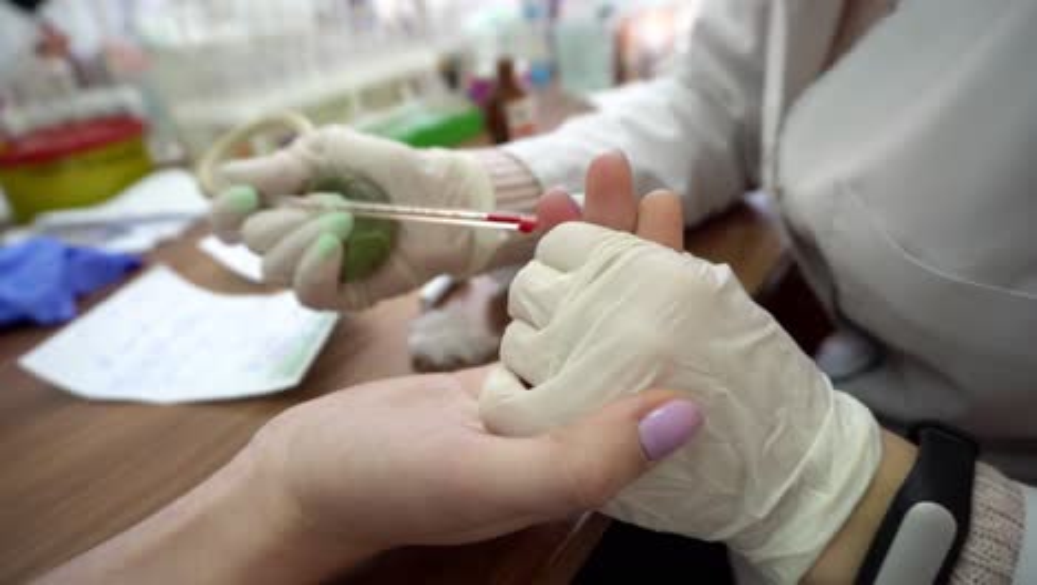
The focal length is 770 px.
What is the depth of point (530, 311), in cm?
28.6
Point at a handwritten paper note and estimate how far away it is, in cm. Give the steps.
Pixel: (182, 344)
Edges: (21, 360), (331, 331)
Apparent span = sqrt((331 - 21)^2 + (360 - 331)^2) = 311 px
Real span ≈ 17.2 cm
Distance from the camera = focal length * real span / apparent span = 770 * 17.2 / 311 = 42.6 cm
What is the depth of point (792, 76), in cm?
41.7
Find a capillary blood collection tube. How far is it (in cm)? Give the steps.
Pixel: (424, 213)
Edges: (280, 202), (535, 224)
Apparent span = sqrt((535 - 280)^2 + (224 - 202)^2) = 256 px
Real span ≈ 11.3 cm
Distance from the camera = focal length * real span / apparent span = 770 * 11.3 / 256 = 34.0 cm
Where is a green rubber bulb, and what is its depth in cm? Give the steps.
Pixel: (364, 229)
Edges: (348, 178), (373, 273)
Apparent span = sqrt((373 - 348)^2 + (273 - 178)^2) = 98 px
Real span ≈ 4.9 cm
Distance from the camera = focal length * real span / apparent span = 770 * 4.9 / 98 = 38.5 cm
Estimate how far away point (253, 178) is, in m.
0.402
